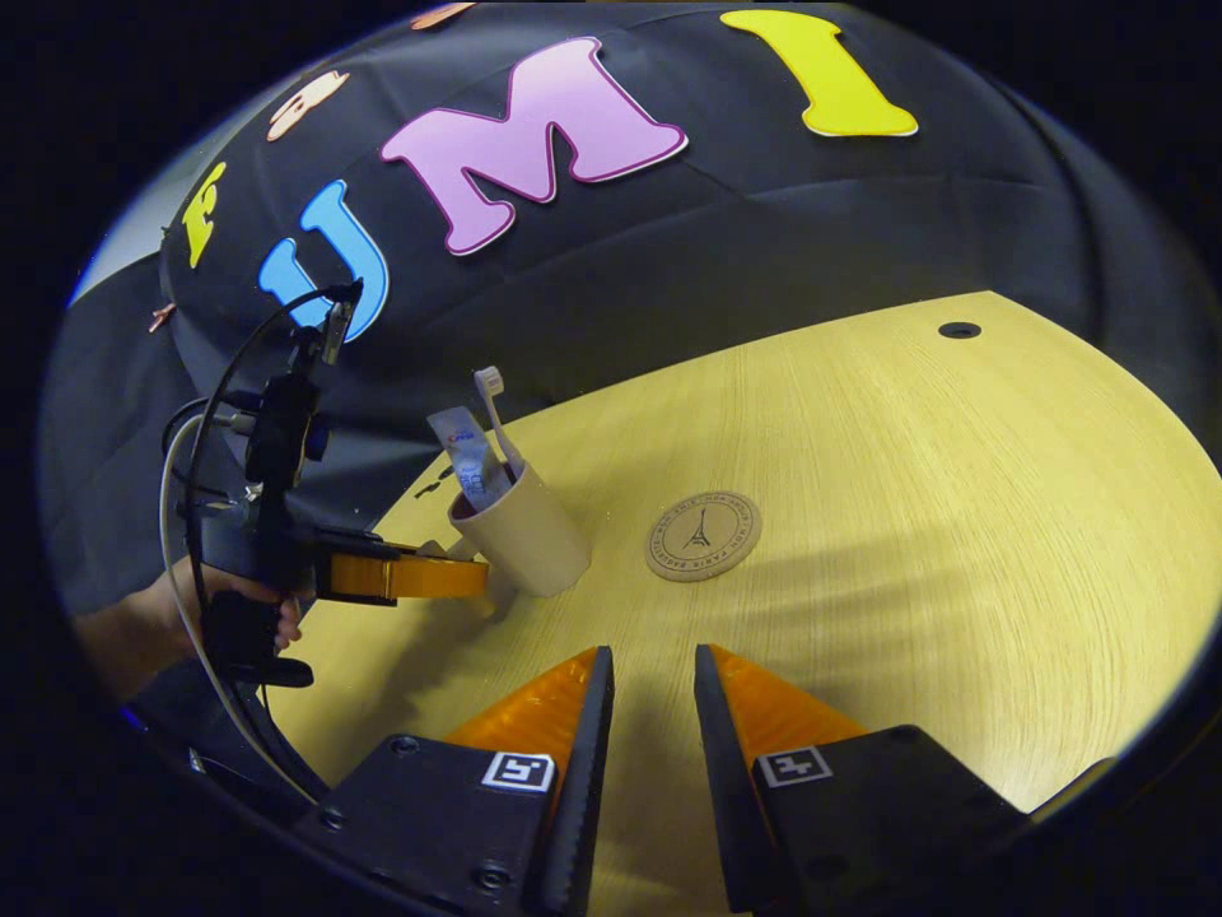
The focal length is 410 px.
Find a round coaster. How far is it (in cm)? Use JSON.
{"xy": [708, 530], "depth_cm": 28.3}
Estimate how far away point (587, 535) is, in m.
0.347
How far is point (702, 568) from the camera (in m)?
0.255
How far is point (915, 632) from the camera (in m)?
0.148
